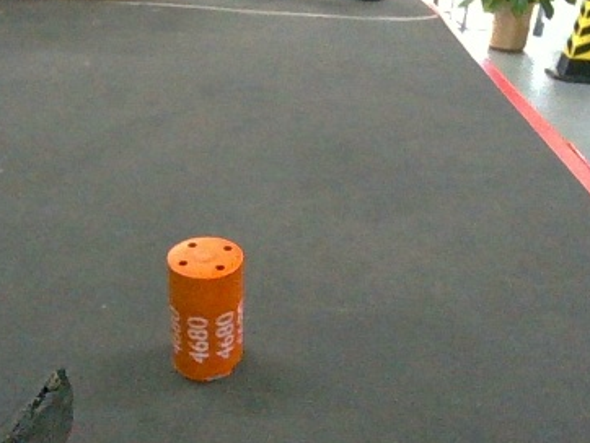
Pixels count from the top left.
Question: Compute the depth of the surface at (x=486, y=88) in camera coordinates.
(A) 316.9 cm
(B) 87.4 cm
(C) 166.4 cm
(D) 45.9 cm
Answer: (B)

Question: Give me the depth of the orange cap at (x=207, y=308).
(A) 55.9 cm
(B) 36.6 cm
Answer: (B)

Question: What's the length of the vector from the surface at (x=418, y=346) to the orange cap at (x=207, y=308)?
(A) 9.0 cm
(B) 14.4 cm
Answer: (B)

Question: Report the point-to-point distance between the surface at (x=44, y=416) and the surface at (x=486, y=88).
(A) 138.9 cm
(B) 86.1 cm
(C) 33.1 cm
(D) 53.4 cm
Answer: (B)

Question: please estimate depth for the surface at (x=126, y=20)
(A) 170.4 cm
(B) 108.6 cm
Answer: (B)

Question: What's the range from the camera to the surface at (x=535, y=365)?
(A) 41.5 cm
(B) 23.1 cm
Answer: (A)

